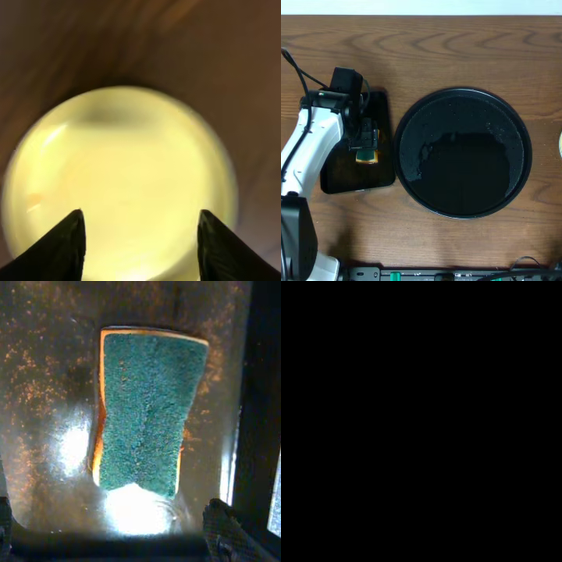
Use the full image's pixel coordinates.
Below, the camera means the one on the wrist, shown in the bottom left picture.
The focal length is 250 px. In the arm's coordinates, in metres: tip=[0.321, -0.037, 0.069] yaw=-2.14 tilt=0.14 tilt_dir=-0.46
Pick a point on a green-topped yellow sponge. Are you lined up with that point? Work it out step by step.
Green-topped yellow sponge: pixel (146, 409)
Where the gripper would land: (108, 457)
Gap right in the picture: about 0.020 m
Gap up in the picture: about 0.027 m
Picture right, in the arm's axes = (cos(yaw), sin(yaw)) = (cos(-2.14), sin(-2.14)) = (-0.539, -0.842)
Picture up, in the arm's axes = (-sin(yaw), cos(yaw)) = (0.842, -0.539)
Move = gap right * picture right + gap up * picture up = 0.020 * (-0.539, -0.842) + 0.027 * (0.842, -0.539) = (0.012, -0.031) m
Goal = tip + move = (0.321, -0.037) + (0.012, -0.031) = (0.333, -0.068) m
Length of the move = sqrt(0.012^2 + (-0.031)^2) = 0.033 m
Lined up (within 0.02 m)? 0.033 >= 0.02, so no
